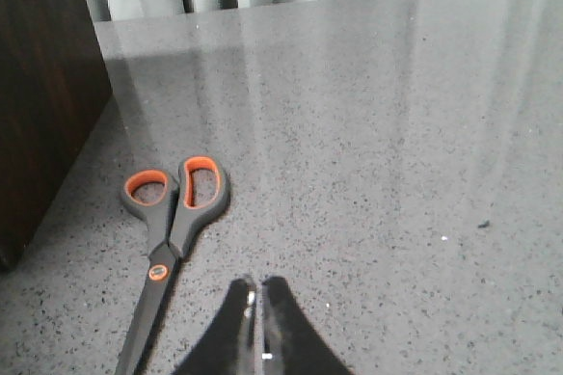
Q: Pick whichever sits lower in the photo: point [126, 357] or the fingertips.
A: point [126, 357]
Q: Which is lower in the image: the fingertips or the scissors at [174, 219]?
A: the fingertips
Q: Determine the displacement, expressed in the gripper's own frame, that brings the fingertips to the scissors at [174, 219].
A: left by 5.4 centimeters; down by 6.2 centimeters; forward by 18.7 centimeters
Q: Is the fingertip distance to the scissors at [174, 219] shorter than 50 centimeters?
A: yes
